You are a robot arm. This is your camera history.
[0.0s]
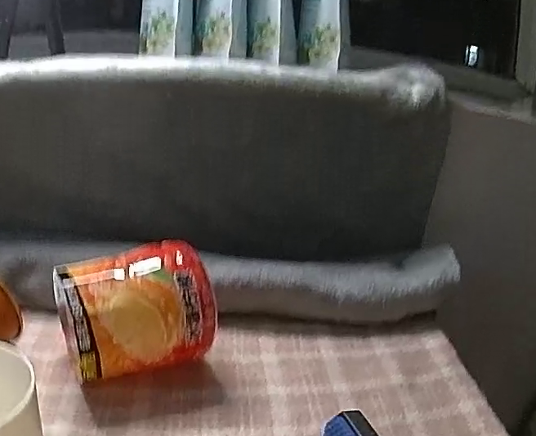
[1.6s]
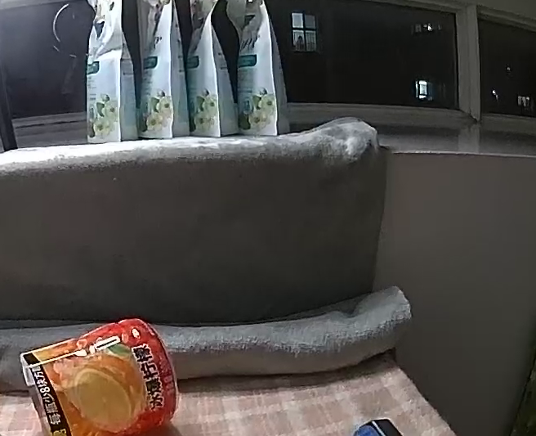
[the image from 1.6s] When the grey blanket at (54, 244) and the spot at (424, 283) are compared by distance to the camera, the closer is the grey blanket at (54, 244).
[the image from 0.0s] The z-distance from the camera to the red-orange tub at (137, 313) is 30.1 centimetres.
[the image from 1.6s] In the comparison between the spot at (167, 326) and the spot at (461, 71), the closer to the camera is the spot at (167, 326).
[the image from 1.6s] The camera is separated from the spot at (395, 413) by 38.6 centimetres.
